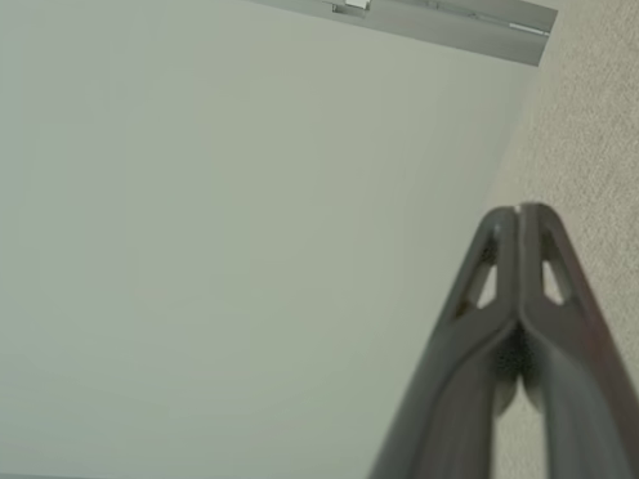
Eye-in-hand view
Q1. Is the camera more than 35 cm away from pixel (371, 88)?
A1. Yep

